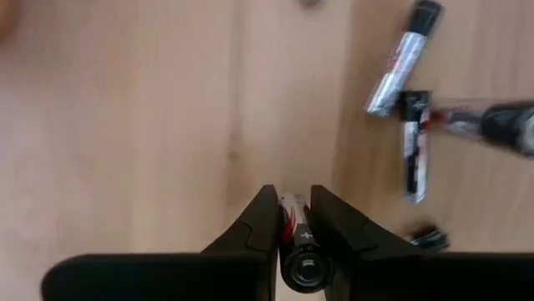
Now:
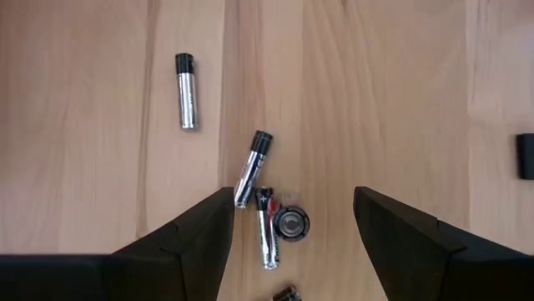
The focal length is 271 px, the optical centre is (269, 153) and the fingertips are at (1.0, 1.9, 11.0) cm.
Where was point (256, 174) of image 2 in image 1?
[409, 68]
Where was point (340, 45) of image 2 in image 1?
out of view
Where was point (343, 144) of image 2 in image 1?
out of view
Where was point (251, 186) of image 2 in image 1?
[401, 86]
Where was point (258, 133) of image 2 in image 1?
[421, 3]
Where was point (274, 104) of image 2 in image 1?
out of view
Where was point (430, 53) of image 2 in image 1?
out of view
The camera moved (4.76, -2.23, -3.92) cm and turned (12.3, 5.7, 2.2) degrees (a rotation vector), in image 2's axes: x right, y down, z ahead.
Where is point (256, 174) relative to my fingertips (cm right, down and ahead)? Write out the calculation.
Same point in image 1: (409, 68)
Lens distortion: small
Without the rotation = (409, 68) rotated by (-12.3, -5.7, -2.2) degrees = (369, 127)
Shift in x = 369 - 256 = 113 px
Pixels from centre = 369 - 269 = 100 px
Depth = (focal length * move right - pixels from centre * move ahead) / shift = (271 * 4.76 - 100 * (-3.92)) / 113 = (1289.96 - (-392)) / 113 = 1681.96 / 113 = 14.9 cm
Right of the camera = (x - centre x) * depth / focal length = (256 - 269) * 14.9 / 271 = -0.7 cm
Down from the camera = (y - centre y) * depth / focal length = (174 - 153) * 14.9 / 271 = 1.2 cm
Offset = (right, down, depth) - fingertips = (-0.7, 1.2, 14.9) - (1.0, 1.9, 11.0) = (-1.7, -0.7, 3.9) cm
If I closed now, would that point be between the fingertips? no
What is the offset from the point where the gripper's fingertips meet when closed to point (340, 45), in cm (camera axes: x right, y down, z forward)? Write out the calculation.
Same point in image 1: out of view, so can't triangulate
Depth ≈ 15.7 cm
Right of the camera = (x - centre x) * depth / focal length = (340 - 269) * 15.7 / 271 = 4.1 cm
Down from the camera = (y - centre y) * depth / focal length = (45 - 153) * 15.7 / 271 = -6.3 cm
Offset = (right, down, depth) - fingertips = (4.1, -6.3, 15.7) - (1.0, 1.9, 11.0) = (3.1, -8.2, 4.7) cm
If I closed now, would that point be between the fingertips? no
